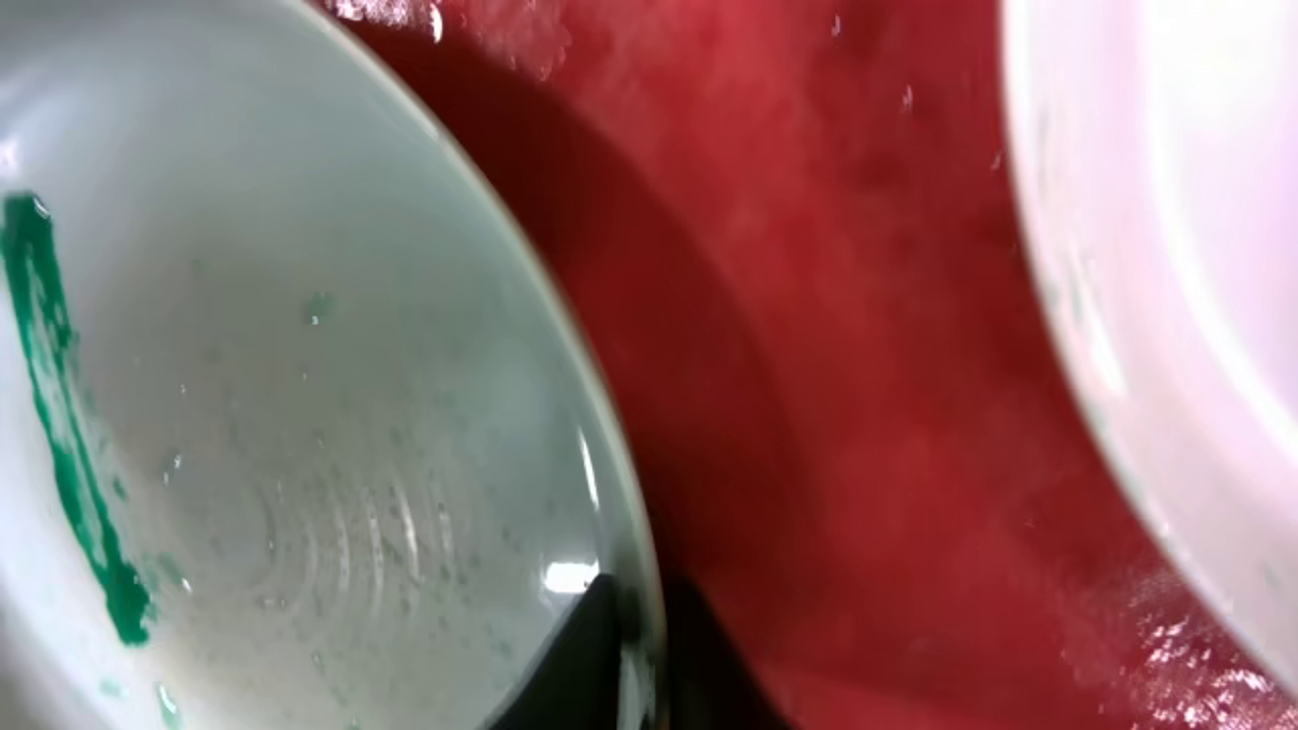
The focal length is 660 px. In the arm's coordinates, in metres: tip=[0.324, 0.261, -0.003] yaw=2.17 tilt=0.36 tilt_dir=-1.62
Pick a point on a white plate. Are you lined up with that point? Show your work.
White plate: at (1150, 84)
Spot straight below the gripper: (641, 604)
Error right in the image ≈ 0.054 m
Error up in the image ≈ 0.068 m
Image right, in the arm's axes = (cos(yaw), sin(yaw)) = (cos(2.17), sin(2.17)) = (-0.564, 0.826)
Image up, in the arm's axes = (-sin(yaw), cos(yaw)) = (-0.826, -0.564)
Move = error right × image right + error up × image up = 0.054 × (-0.564, 0.826) + 0.068 × (-0.826, -0.564) = (-0.087, 0.006) m
New position = tip + move = (0.324, 0.261) + (-0.087, 0.006) = (0.237, 0.267) m
Distance to move = √((-0.087)² + 0.006²) = 0.087 m
Lined up (within 0.02 m)? 0.087 ≥ 0.02, so no
